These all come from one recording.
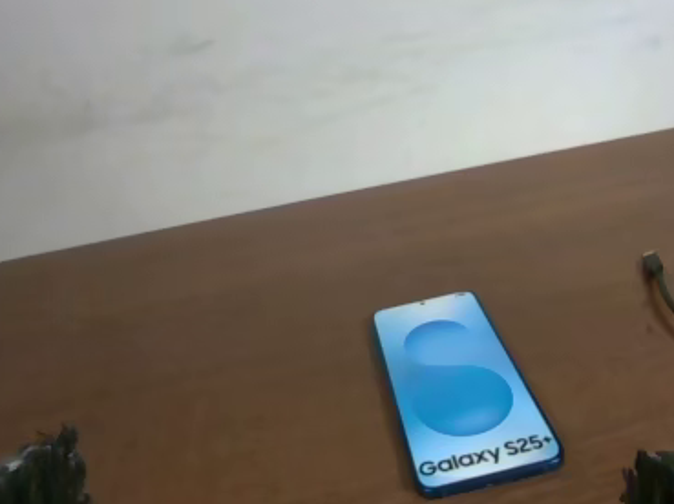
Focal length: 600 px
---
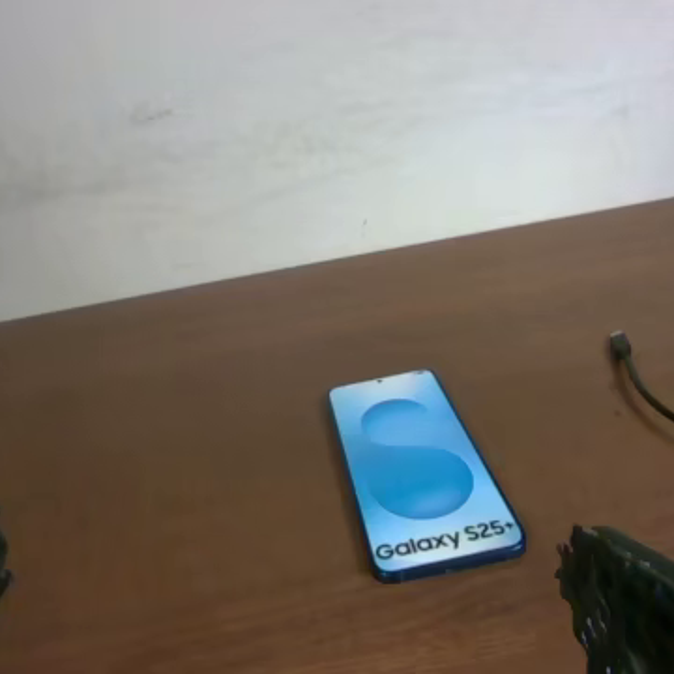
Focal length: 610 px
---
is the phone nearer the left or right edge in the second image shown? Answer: right
